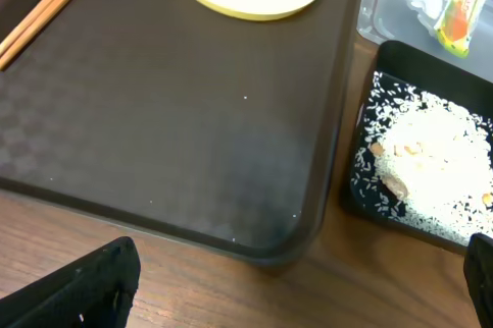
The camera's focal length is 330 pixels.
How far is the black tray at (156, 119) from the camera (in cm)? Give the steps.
Physical size ≈ 28.2 cm
Edge pixels: (9, 67), (339, 118)
Size in pixels = √((339 − 9)² + (118 − 67)²) = 334 px
Depth = focal length × physical size / size in pixels = 330 × 28.2 / 334 = 27.9 cm
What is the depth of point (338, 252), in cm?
27.7
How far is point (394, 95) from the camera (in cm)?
35.9
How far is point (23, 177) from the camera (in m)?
0.235
